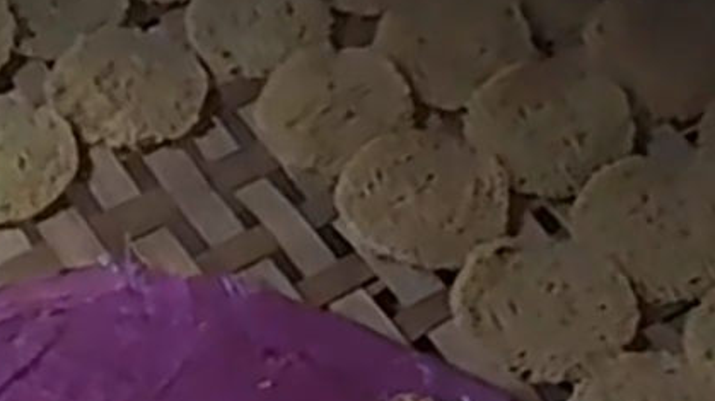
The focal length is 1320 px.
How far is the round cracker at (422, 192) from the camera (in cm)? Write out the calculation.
Opposite edges: (333, 199), (510, 199)
True size: about 8.6 cm
Size in pixels = 510 - 333 = 177 px
Distance from the camera = focal length * true size / size in pixels = 1320 * 8.6 / 177 = 64.1 cm
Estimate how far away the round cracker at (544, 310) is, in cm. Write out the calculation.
Opposite edges: (452, 310), (640, 310)
True size: about 8.7 cm
Size in pixels = 640 - 452 = 188 px
Distance from the camera = focal length * true size / size in pixels = 1320 * 8.7 / 188 = 61.1 cm
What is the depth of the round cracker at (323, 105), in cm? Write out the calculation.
Opposite edges: (252, 112), (413, 112)
True size: about 8.2 cm
Size in pixels = 413 - 252 = 161 px
Distance from the camera = focal length * true size / size in pixels = 1320 * 8.2 / 161 = 67.2 cm
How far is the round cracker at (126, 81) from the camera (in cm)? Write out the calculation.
Opposite edges: (44, 86), (210, 86)
True size: about 8.6 cm
Size in pixels = 210 - 44 = 166 px
Distance from the camera = focal length * true size / size in pixels = 1320 * 8.6 / 166 = 68.4 cm
